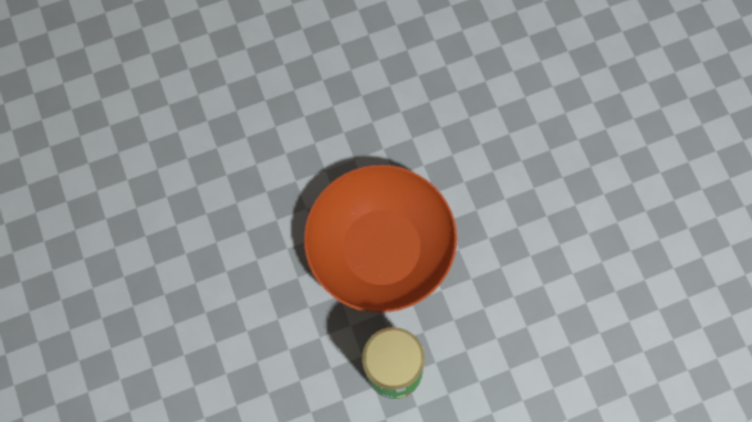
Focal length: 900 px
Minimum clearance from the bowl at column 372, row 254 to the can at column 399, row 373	3 cm
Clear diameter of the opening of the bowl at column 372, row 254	17 cm
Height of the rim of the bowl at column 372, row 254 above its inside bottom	5 cm
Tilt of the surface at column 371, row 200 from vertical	52 degrees
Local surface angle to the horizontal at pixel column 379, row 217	1 degree
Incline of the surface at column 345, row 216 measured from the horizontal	38 degrees
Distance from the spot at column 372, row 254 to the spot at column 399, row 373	20 cm
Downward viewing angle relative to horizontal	73 degrees
